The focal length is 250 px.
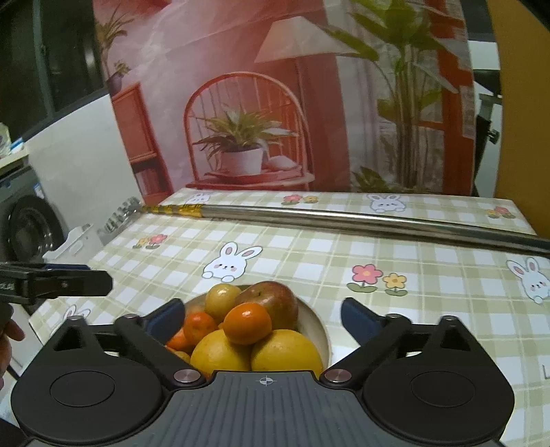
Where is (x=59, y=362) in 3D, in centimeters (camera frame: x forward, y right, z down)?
(4.9, -5.7, 3.4)

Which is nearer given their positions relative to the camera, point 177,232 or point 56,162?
point 177,232

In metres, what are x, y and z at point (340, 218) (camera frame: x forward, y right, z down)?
(0.408, 0.127, -0.035)

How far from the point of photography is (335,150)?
0.69 metres

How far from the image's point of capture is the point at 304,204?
52.9 centimetres

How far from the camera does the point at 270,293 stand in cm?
23.8

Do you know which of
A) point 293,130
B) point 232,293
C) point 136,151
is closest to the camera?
point 232,293

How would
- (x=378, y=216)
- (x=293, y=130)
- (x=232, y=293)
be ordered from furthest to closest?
(x=293, y=130) > (x=378, y=216) > (x=232, y=293)

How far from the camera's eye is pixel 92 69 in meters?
1.15

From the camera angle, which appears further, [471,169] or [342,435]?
[471,169]

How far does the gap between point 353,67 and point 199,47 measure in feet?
1.52

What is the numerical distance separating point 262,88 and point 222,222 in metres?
0.43

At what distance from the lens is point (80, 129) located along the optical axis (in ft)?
3.68

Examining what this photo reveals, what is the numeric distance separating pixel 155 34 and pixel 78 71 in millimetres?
1119

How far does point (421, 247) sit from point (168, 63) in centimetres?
88.1

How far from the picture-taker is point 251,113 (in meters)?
0.71

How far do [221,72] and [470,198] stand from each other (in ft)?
2.46

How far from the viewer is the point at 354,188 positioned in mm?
739

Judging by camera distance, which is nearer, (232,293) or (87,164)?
(232,293)

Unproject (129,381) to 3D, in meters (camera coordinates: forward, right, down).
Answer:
(0.050, -0.033, 0.034)

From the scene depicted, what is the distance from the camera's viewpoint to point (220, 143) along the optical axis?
0.80 meters

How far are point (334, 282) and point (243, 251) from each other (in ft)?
0.55

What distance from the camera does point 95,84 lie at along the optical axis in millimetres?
1190
